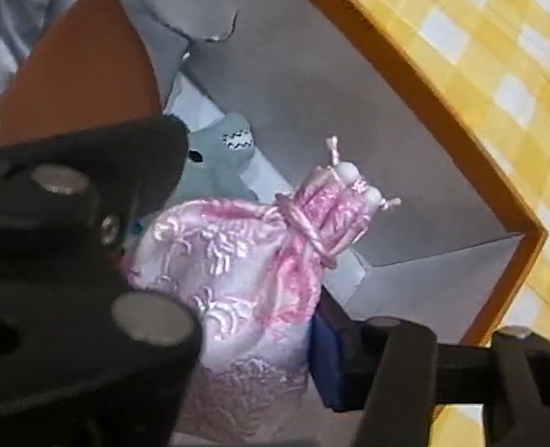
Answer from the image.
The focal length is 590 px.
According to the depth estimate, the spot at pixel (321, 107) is 8.1 in from the camera.
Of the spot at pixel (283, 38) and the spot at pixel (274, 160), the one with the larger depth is the spot at pixel (274, 160).
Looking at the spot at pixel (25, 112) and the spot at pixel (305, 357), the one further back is the spot at pixel (25, 112).
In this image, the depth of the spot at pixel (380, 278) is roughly 9.8 in.
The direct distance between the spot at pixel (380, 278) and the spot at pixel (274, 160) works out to 2.6 in.
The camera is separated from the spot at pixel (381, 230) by 9.3 in.
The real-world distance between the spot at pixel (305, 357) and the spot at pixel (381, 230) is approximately 5.0 in.
